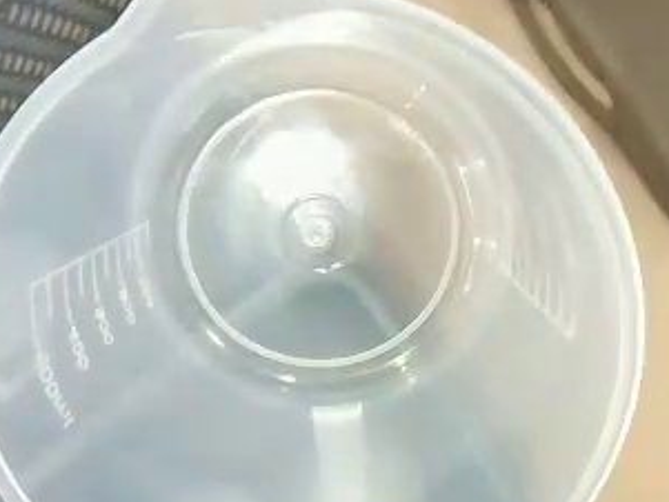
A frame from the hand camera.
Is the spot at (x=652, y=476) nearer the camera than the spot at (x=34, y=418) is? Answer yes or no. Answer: No.
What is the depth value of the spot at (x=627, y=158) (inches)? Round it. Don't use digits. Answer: Nineteen inches.
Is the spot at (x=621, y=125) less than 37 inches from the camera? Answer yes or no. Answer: Yes.
